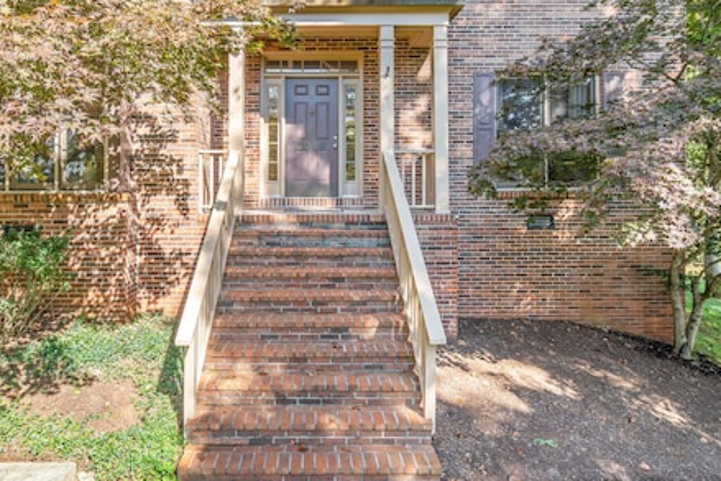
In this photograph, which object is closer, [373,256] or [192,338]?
[192,338]

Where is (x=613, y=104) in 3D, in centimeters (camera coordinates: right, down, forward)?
(332, -184, 631)

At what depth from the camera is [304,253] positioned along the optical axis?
5469 millimetres

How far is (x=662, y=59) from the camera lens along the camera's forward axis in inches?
231

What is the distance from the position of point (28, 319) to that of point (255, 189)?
3462 millimetres

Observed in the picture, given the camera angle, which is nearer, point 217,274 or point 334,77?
point 217,274

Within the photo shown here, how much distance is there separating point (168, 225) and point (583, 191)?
510cm

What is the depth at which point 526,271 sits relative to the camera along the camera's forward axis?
7.43 m

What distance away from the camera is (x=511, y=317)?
24.3 feet

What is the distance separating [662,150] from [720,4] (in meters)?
2.51

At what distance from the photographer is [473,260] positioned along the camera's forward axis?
24.1 ft

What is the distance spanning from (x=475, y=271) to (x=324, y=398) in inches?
157

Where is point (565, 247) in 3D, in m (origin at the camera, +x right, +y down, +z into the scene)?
(3.12, 0.06, 7.48)

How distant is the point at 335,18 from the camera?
19.3ft

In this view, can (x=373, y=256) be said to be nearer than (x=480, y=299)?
Yes

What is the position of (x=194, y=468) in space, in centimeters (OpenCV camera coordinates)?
(-122, 164, 338)

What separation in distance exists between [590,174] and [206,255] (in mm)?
5644

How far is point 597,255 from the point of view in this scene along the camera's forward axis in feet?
24.6

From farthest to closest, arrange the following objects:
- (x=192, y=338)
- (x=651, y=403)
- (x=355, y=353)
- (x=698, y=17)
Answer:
1. (x=698, y=17)
2. (x=651, y=403)
3. (x=355, y=353)
4. (x=192, y=338)

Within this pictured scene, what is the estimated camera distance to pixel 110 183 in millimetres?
5761

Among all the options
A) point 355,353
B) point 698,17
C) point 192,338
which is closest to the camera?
point 192,338

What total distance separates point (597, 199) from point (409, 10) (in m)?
3.30

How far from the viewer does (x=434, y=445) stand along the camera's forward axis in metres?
4.06
